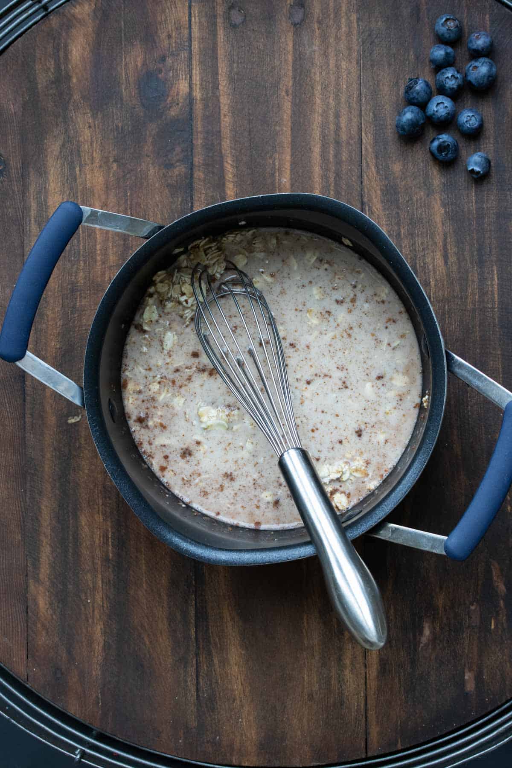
**Question:** Hey, how wide's the circular black rim located at column 108, row 312?
A. 4.1in B. 7.6in
**Answer:** B

**Question:** Tell me if the whisk wire loop located at column 237, row 359 would slide into a 3in opening without touching the sides.
A. Yes B. No
**Answer:** A

**Question:** The whisk wire loop located at column 237, row 359 or the whisk: which one's larger?
A. the whisk wire loop B. the whisk
**Answer:** B

**Question:** Please tell me whether the metal whisk handle located at column 336, row 554 or the whisk wire loop located at column 237, row 359 is farther from the camera.
A. the whisk wire loop B. the metal whisk handle
**Answer:** A

**Question:** What's your best estimate of how long the metal whisk handle located at column 336, row 554 is?
A. 7.2in B. 2.2in C. 13.2in D. 4.0in
**Answer:** D

**Question:** How distant is the whisk located at column 272, row 411 from the whisk wire loop located at column 237, row 359?
A. 1.4in B. 0.9in C. 3.4in D. 2.2in
**Answer:** A

